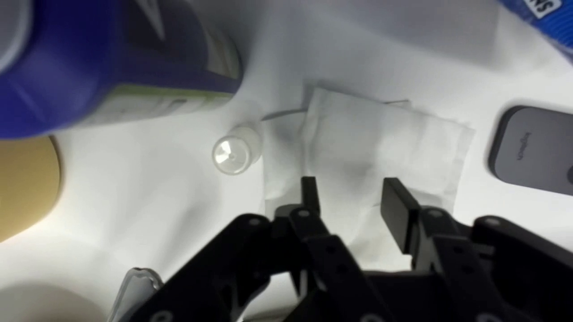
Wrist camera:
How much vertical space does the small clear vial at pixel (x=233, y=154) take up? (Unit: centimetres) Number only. 3.4
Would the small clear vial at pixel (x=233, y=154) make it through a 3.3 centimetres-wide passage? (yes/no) yes
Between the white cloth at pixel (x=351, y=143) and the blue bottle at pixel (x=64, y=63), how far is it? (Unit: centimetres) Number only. 16.2
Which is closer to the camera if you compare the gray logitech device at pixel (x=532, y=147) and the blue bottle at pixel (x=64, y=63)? blue bottle
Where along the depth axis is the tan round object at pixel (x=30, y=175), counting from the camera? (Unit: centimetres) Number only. 18.8
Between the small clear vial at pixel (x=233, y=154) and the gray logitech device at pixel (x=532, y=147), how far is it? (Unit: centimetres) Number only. 17.3
